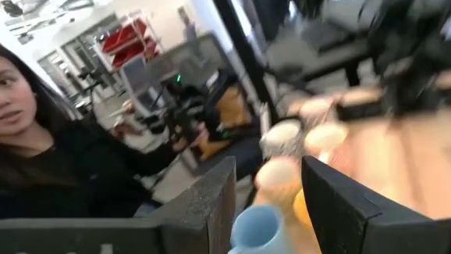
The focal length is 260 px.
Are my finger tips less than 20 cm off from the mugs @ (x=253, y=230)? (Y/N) N
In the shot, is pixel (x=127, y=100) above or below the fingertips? above
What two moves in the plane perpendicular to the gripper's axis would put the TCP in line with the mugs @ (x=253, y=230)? right 0.1 cm, down 27.4 cm
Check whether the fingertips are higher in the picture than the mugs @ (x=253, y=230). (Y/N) Y
